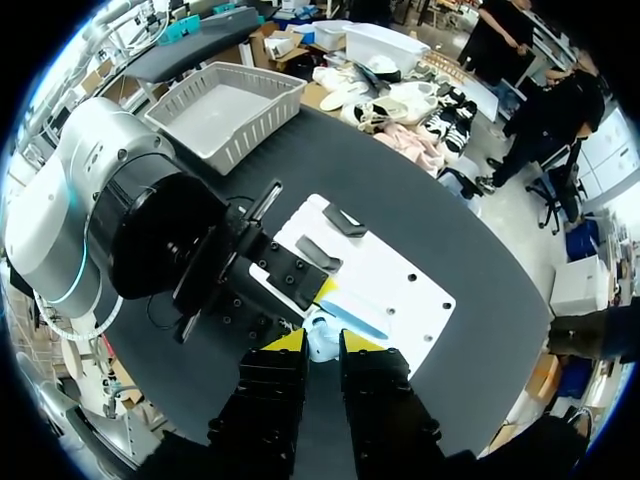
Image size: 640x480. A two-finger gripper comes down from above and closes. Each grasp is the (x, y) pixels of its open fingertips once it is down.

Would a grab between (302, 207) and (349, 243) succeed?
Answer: No

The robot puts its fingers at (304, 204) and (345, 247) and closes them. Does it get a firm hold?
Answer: No

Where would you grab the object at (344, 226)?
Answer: [[334, 236], [351, 215]]

